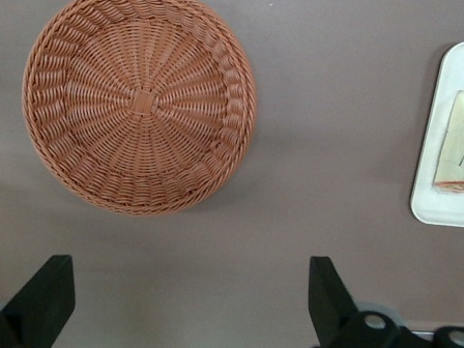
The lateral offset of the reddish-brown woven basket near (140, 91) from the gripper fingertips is 10 cm to the left.
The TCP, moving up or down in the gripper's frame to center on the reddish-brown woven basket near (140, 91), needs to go 5 cm up.
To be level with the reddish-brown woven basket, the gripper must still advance 39 cm.
